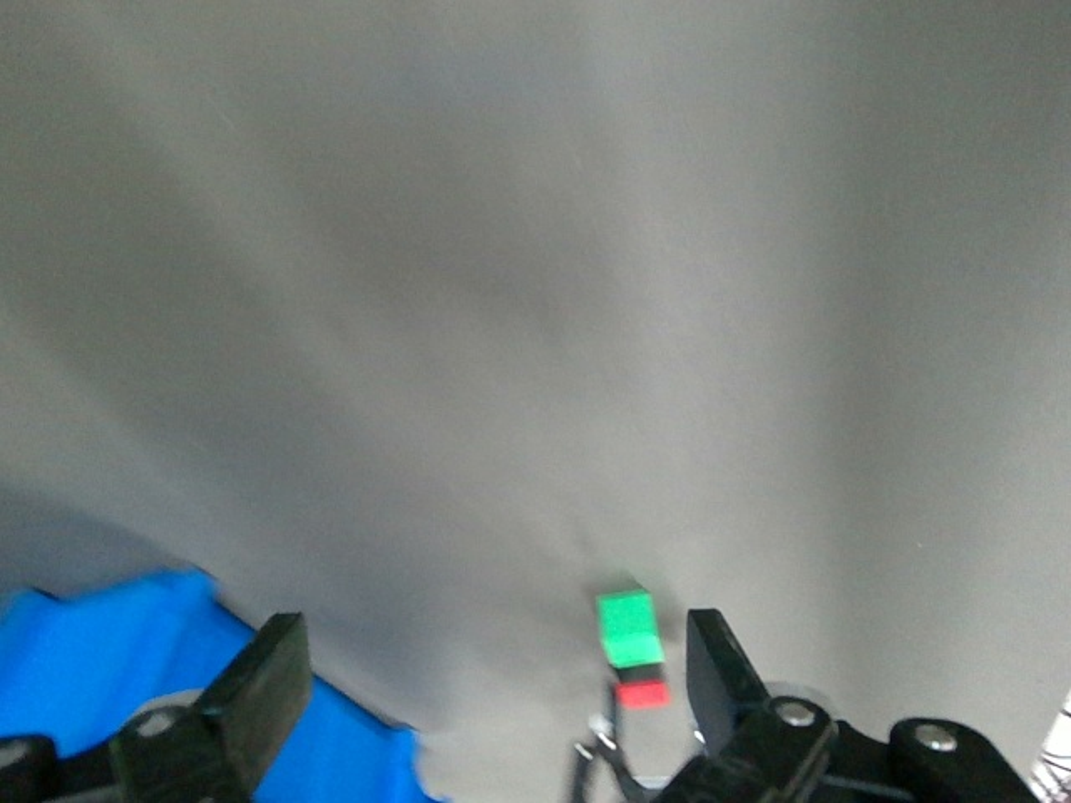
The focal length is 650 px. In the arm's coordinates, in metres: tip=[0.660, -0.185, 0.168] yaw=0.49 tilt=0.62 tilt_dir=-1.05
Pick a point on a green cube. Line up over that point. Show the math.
Green cube: pixel (630, 639)
Going straight down, the gripper lands at: (507, 298)
Gap right in the picture ≈ 0.071 m
Gap up in the picture ≈ -0.244 m
Picture right, in the arm's axes = (cos(yaw), sin(yaw)) = (cos(0.49), sin(0.49)) = (0.882, 0.471)
Picture up, in the arm's axes = (-sin(yaw), cos(yaw)) = (-0.471, 0.882)
Move = gap right · picture right + gap up · picture up = 0.071 · (0.882, 0.471) + (-0.244) · (-0.471, 0.882) = (0.178, -0.182) m
New position = tip + move = (0.660, -0.185) + (0.178, -0.182) = (0.838, -0.367) m
Distance to move = √(0.178² + (-0.182)²) = 0.255 m
Lined up before moving (within 0.02 m)? 0.255 ≥ 0.02, so no
